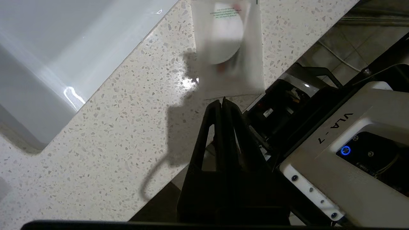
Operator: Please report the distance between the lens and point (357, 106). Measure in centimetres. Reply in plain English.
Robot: The camera sees point (357, 106) at a depth of 28.9 cm.
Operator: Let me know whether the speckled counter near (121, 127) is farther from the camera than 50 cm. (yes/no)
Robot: no
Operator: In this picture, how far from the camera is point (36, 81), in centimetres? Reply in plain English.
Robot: From the viewpoint of this photo, point (36, 81) is 32.4 cm away.
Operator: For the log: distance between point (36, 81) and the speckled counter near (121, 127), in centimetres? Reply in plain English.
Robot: The speckled counter near (121, 127) lies at a distance from point (36, 81) of about 21.0 cm.
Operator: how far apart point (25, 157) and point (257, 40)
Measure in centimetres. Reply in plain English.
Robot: Between point (25, 157) and point (257, 40), the distance is 28.6 cm.
